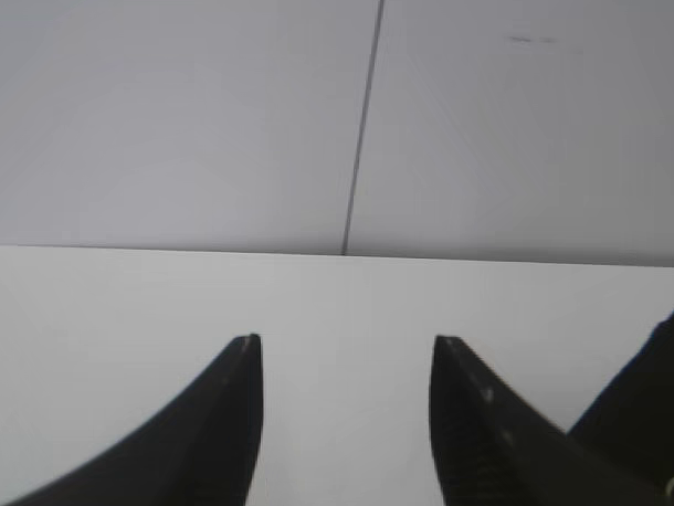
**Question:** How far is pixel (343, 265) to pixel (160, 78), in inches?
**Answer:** approx. 9.5 inches

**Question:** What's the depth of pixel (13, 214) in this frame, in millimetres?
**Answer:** approx. 540 millimetres

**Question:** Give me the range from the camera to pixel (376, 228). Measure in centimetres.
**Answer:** approx. 58.2 centimetres

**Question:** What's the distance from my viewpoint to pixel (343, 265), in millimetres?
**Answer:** approx. 547 millimetres

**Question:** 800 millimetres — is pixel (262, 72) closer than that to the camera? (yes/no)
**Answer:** yes

